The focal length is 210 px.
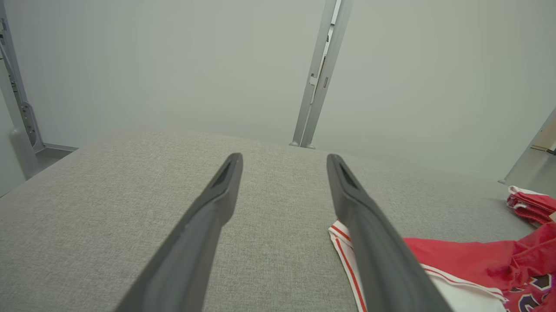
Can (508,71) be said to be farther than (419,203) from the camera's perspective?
Yes

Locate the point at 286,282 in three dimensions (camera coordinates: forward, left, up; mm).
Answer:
(215, -9, -137)

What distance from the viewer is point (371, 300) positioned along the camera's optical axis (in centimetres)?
5.9

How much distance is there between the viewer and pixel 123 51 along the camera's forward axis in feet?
2.238

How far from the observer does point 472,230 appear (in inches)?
13.14

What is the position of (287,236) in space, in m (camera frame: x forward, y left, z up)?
(0.261, -0.012, -0.108)

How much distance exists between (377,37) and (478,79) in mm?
424

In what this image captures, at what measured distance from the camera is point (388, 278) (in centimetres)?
5.6

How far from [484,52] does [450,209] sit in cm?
68.6

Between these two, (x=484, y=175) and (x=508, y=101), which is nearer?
(x=508, y=101)

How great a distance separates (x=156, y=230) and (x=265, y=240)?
12.5 centimetres

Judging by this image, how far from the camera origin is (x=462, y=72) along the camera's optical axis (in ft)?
2.393

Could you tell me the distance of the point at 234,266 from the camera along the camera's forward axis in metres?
0.220

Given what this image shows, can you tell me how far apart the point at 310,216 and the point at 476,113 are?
3.000ft

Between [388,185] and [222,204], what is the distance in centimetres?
41.0

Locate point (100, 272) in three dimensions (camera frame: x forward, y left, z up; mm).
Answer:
(191, 167, -117)

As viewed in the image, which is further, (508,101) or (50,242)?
(508,101)

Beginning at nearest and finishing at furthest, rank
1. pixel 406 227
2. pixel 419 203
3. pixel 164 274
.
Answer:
pixel 164 274
pixel 406 227
pixel 419 203

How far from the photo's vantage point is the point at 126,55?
0.687 meters

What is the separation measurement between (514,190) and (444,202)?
0.188m

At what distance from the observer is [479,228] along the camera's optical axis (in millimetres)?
344

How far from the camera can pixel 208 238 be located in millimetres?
68

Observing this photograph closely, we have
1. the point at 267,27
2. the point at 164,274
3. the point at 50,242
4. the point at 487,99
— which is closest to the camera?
the point at 164,274
